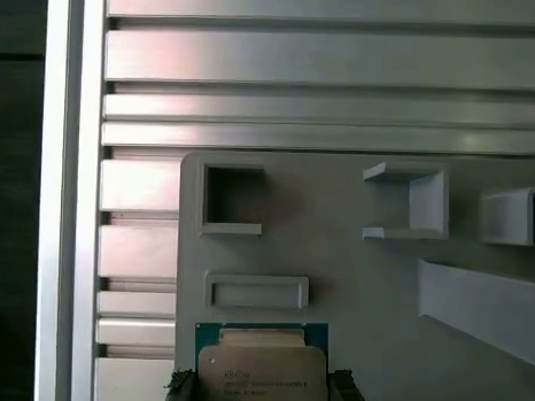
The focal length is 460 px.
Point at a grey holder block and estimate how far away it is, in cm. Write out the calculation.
Position in the image: (525, 215)
Endpoints: (532, 187), (532, 245)
Size in the image = 245 - 187 = 58 px
Physical size ≈ 2.9 cm
Depth = focal length · physical size / size in the image = 460 · 2.9 / 58 = 23.0 cm
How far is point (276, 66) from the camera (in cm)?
27.6
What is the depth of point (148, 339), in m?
0.273
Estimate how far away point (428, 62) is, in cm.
27.4
